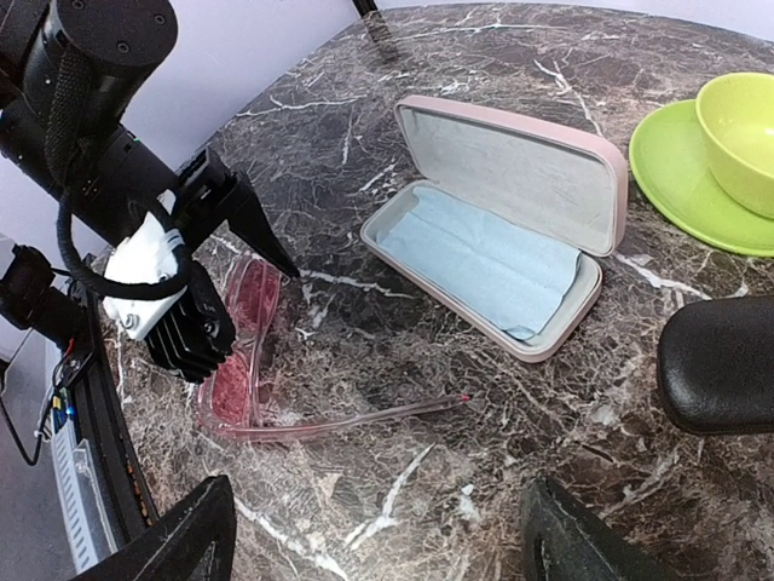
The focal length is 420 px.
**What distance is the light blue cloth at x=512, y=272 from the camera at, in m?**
0.236

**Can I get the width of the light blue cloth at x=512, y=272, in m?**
0.056

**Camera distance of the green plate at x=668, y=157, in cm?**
22.6

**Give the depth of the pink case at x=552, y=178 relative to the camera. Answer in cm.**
21.0

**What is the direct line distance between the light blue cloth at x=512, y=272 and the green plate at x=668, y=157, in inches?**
5.7

